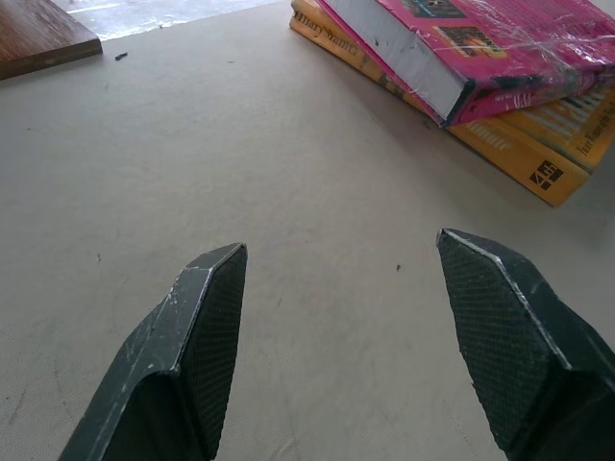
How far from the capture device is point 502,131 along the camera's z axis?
0.233 m

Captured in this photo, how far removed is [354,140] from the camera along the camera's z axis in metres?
0.238

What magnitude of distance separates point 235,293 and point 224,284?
0.011 meters

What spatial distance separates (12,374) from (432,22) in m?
0.262

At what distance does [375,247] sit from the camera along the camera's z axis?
7.39 inches

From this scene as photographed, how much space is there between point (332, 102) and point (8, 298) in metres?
0.209

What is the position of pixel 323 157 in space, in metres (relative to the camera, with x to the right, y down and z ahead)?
(0.009, -0.044, 0.221)

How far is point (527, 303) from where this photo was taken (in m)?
0.065

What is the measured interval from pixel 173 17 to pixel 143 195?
0.182 meters

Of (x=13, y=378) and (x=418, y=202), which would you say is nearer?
(x=13, y=378)

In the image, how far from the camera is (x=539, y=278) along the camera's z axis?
0.070m

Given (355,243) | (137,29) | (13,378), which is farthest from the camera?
(137,29)

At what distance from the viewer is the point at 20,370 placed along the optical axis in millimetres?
125

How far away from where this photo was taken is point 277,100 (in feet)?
0.802

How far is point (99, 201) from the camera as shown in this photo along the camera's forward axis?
171 mm

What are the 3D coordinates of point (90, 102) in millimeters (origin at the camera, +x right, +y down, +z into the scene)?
(-122, -73, 211)

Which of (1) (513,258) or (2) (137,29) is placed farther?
(2) (137,29)

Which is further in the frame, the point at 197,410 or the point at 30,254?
the point at 30,254

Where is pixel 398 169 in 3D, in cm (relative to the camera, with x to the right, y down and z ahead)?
(5.5, -3.8, 23.0)

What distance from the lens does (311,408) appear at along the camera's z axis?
0.446 ft

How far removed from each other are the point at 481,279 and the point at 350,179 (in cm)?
14.2

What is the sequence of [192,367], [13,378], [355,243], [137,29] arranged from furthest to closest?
[137,29] > [355,243] > [13,378] > [192,367]

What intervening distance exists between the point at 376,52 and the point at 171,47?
0.139 m
